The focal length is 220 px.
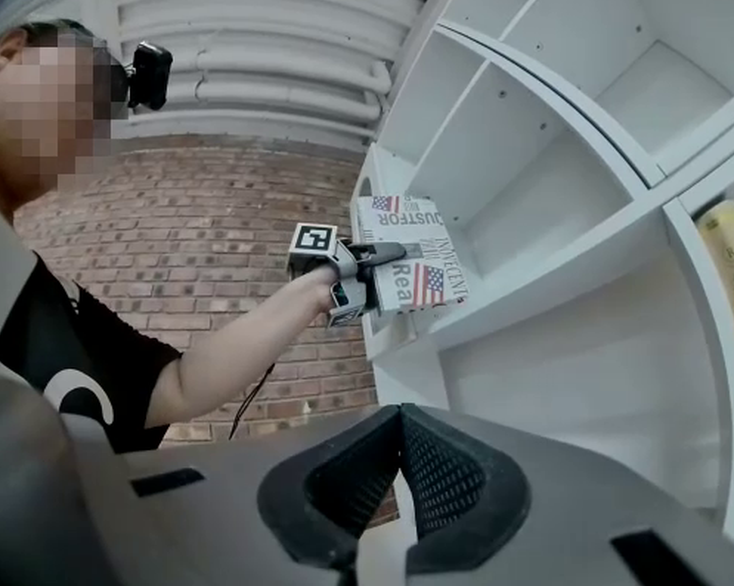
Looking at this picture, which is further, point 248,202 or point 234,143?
point 234,143

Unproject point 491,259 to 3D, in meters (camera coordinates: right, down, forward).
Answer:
(0.315, -0.089, 0.513)

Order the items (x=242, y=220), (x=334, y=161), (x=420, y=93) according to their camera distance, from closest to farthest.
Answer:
1. (x=420, y=93)
2. (x=242, y=220)
3. (x=334, y=161)

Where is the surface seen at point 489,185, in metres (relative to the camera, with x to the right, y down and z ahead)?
(0.284, -0.259, 0.448)

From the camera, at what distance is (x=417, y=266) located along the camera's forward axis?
383 mm

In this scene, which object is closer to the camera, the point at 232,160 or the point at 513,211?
the point at 513,211

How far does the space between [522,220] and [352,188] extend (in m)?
0.925

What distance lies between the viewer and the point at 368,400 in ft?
2.409

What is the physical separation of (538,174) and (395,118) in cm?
43.9

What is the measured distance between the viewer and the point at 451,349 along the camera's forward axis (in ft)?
2.308

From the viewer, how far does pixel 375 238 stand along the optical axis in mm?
401

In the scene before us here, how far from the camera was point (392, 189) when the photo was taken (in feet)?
1.904

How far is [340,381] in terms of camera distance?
737 mm

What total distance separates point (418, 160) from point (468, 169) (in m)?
0.345

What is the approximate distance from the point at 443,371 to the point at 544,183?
650mm

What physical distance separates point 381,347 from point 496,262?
1.204 feet

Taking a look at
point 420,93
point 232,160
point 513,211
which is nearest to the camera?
point 513,211

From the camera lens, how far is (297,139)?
1190 mm

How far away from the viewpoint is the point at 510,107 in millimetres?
272

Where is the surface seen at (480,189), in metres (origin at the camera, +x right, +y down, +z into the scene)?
(0.267, -0.252, 0.463)

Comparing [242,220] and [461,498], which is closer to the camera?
[461,498]

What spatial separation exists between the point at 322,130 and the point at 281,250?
0.918 meters

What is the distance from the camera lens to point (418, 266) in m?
0.383
